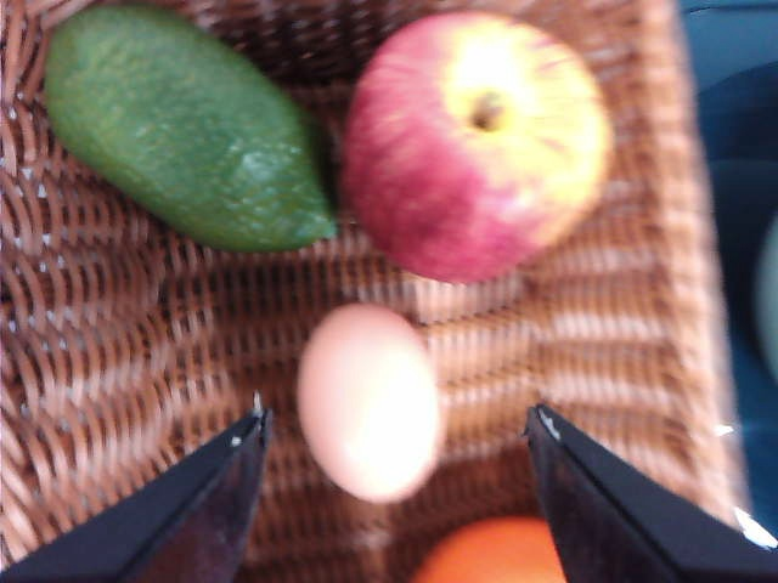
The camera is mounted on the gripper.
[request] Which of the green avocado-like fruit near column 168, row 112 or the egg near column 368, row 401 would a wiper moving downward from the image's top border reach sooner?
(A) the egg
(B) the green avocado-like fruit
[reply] (B) the green avocado-like fruit
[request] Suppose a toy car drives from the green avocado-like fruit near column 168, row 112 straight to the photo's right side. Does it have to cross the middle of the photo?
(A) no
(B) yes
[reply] (B) yes
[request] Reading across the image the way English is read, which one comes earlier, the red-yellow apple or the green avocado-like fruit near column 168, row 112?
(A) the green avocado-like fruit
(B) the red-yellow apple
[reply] (A) the green avocado-like fruit
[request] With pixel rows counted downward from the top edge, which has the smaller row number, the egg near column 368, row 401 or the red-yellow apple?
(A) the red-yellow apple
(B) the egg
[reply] (A) the red-yellow apple
